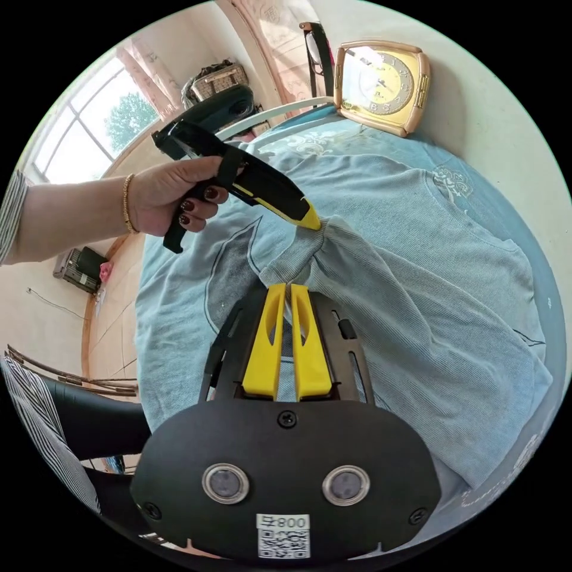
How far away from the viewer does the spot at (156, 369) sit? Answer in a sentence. I'd estimate 21.7 cm.
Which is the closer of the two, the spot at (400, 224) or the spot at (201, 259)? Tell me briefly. Should be the spot at (400, 224).
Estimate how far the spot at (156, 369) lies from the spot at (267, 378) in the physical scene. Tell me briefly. Roughly 28.2 cm in a straight line.
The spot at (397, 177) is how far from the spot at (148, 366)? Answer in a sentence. It comes to 58.2 cm.
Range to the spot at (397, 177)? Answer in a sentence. I'd estimate 23.7 cm.
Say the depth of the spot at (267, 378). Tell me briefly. Close to 6.3 cm.
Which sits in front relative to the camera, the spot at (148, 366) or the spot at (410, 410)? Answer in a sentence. The spot at (410, 410) sits closer.
